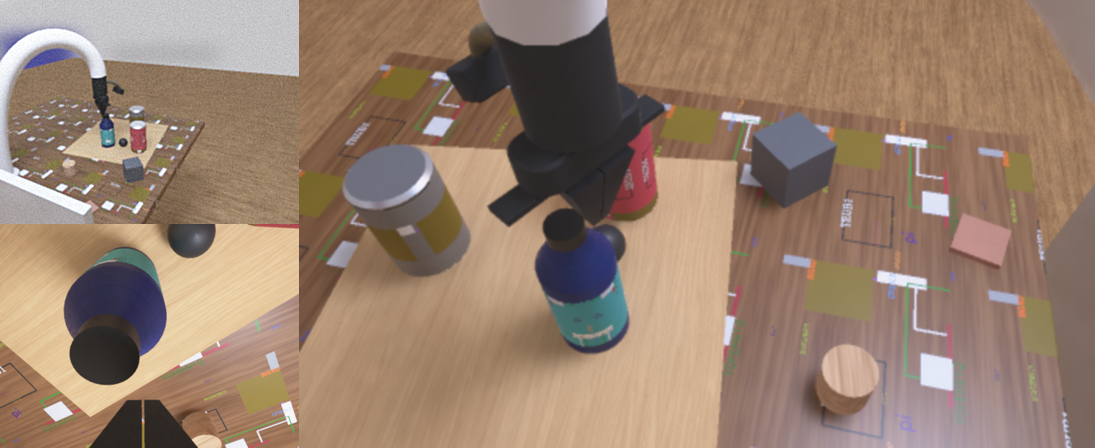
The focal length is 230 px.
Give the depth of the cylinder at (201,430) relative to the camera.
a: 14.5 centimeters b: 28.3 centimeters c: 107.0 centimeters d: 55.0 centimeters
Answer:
b
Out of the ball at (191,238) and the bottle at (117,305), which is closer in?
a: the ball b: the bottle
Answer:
b
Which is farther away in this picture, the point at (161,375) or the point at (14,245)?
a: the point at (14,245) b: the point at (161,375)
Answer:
b
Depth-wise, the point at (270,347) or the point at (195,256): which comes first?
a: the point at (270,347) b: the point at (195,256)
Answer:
b
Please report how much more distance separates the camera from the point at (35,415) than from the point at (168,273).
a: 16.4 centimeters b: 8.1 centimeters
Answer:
b
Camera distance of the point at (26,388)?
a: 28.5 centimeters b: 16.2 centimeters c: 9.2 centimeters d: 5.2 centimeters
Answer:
a
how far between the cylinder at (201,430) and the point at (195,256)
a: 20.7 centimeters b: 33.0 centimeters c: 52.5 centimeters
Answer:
a
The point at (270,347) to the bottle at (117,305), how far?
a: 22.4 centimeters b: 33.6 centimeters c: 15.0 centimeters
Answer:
a
